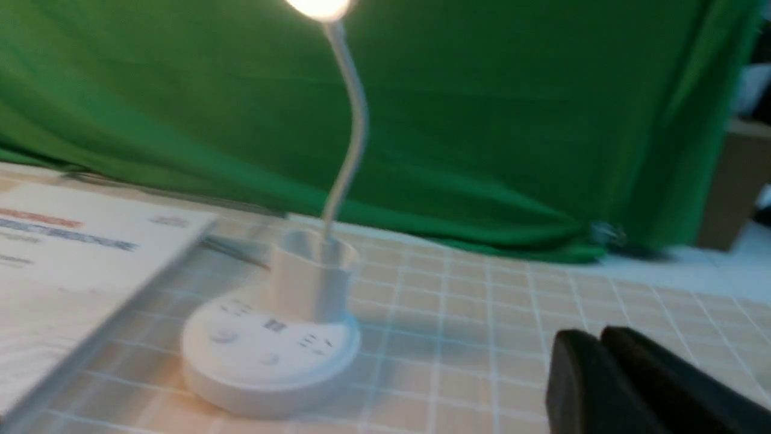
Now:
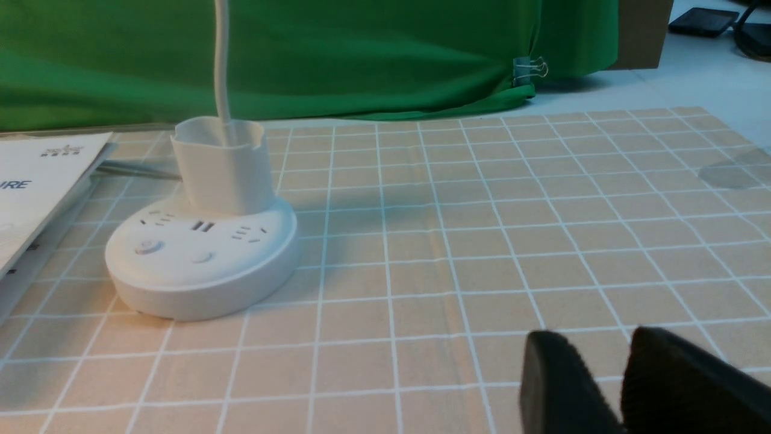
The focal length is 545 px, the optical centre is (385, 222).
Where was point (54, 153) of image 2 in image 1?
[164, 222]
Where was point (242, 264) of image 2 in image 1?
[302, 373]
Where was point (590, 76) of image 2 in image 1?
[662, 249]
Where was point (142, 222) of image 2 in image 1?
[223, 308]
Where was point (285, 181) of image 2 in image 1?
[353, 290]
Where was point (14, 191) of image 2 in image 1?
[121, 252]
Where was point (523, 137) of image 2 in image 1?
[586, 296]
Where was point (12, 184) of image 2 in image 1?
[120, 245]
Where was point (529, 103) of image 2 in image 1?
[597, 262]
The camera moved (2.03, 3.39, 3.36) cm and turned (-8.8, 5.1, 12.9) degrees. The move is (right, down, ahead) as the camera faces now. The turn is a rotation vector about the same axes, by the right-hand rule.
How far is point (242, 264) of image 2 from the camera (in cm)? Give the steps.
Match in image 1: (302, 373)
Lens distortion: small
Corrected for the turn = (302, 373) rotated by (8.8, -5.1, -12.9) degrees = (282, 308)
Shift in y = 308 − 264 = 44 px
Pixels from centre = 308 − 222 = 86 px
Depth = (focal length × move down − pixels from centre × move ahead) ÷ shift = (545 × 3.39 − 86 × 3.36) ÷ 44 = (1847.55 − 288.96) ÷ 44 = 1558.59 ÷ 44 = 35.4 cm
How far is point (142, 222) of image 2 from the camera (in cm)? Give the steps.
Match in image 1: (223, 308)
Lens distortion: small
Corrected for the turn = (223, 308) rotated by (8.8, -5.1, -12.9) degrees = (187, 265)
Shift in x = 187 − 142 = 45 px
Pixels from centre = 187 − 385 = -198 px
Depth = (focal length × move right − pixels from centre × move ahead) ÷ shift = (545 × 2.03 − (-198) × 3.36) ÷ 45 = (1106.35 − (-665.28)) ÷ 45 = 1771.63 ÷ 45 = 39.4 cm
